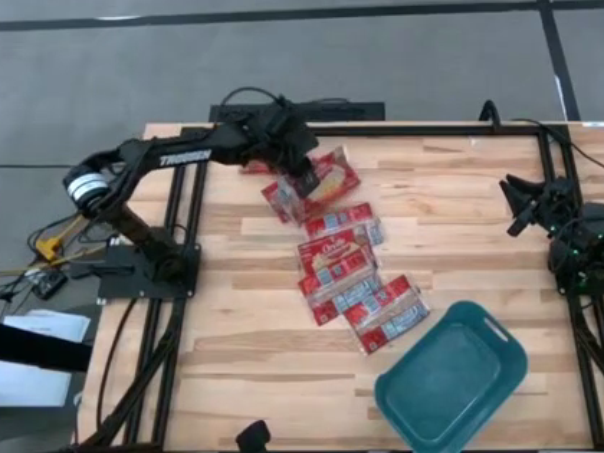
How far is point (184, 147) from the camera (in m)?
0.751
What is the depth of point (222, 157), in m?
0.811
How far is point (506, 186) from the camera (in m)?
0.911
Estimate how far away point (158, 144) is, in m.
0.728
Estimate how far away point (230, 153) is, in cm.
80.9
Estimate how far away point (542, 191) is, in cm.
91.6
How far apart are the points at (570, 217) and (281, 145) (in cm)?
58.0
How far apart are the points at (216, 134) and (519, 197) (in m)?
0.576
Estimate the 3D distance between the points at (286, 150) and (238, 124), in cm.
12.5
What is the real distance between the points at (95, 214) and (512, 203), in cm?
73.0
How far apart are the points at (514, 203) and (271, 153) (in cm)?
49.2
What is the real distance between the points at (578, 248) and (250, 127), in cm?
65.5
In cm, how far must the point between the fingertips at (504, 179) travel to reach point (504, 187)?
2.6
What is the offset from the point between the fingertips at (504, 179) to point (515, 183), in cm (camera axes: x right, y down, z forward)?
2.5, 0.9, 0.5
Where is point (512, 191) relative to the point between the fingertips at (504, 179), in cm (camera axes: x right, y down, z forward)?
0.7, 2.7, -3.6
